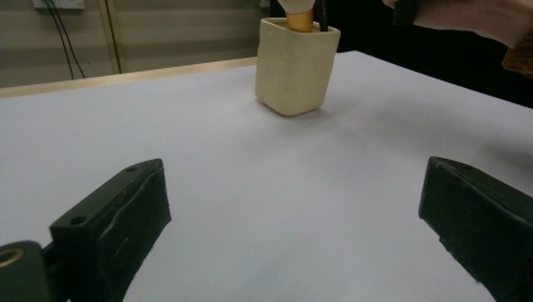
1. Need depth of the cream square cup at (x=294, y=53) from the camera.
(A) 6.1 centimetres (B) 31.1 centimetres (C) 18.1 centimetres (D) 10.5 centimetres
B
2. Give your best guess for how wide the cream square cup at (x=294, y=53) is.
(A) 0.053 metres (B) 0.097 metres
B
